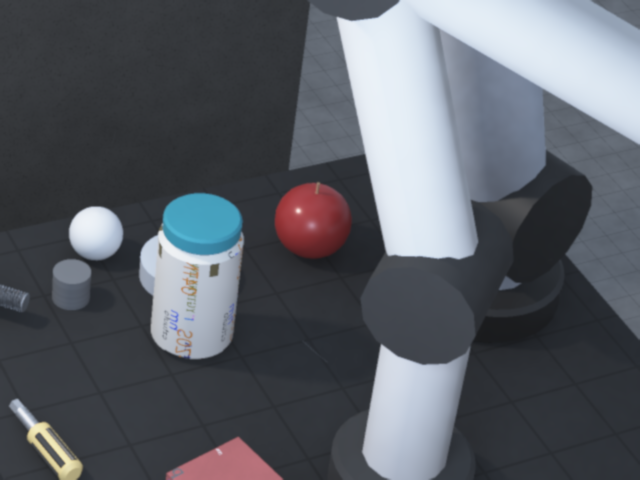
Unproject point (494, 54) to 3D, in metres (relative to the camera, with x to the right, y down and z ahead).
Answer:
(0.106, -0.113, 1.256)

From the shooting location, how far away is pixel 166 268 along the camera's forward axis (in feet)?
5.05

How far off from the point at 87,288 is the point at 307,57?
64.57 inches

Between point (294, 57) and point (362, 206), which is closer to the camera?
point (362, 206)

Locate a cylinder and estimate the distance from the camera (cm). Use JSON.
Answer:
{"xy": [71, 284], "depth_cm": 160.0}

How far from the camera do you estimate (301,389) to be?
1.58 meters

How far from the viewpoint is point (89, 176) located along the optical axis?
2119 millimetres

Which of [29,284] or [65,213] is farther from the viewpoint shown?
[65,213]

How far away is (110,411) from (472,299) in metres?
0.34

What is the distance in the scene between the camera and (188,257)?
1.52 metres

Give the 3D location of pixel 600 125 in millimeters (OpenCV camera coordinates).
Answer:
(428, -175, 3160)

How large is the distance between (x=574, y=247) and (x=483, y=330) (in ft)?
4.31

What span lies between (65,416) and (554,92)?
47.4 centimetres

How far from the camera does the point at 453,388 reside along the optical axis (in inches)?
55.75

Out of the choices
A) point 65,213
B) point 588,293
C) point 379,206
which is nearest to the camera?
point 379,206

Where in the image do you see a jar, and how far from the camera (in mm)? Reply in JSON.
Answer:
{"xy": [197, 276], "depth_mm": 1529}

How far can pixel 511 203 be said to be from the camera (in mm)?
1565

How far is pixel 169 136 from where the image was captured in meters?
2.13

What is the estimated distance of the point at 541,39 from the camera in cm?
123.9
